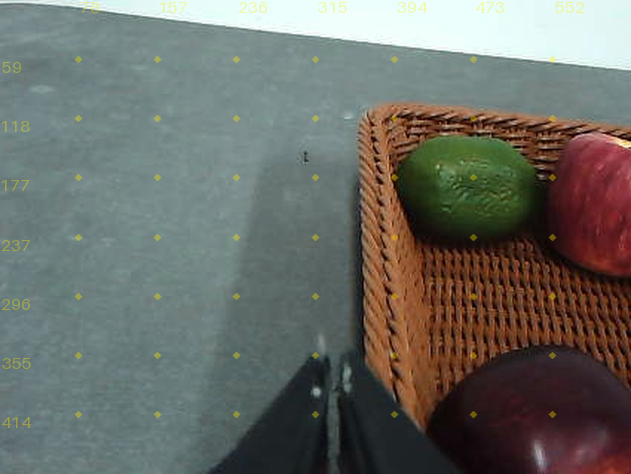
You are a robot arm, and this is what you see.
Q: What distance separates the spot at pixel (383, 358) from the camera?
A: ~0.216 m
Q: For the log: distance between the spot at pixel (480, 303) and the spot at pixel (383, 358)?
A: ~0.130 m
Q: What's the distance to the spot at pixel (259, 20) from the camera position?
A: ~0.708 m
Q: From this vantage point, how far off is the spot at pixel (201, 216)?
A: ~0.396 m
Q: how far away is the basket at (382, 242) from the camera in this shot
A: ~0.275 m
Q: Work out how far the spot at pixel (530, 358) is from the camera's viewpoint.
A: ~0.218 m
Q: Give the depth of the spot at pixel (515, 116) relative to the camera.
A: ~0.403 m
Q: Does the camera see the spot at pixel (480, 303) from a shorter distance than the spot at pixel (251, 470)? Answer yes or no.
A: no
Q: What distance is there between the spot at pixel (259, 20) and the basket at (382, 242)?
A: ~0.499 m
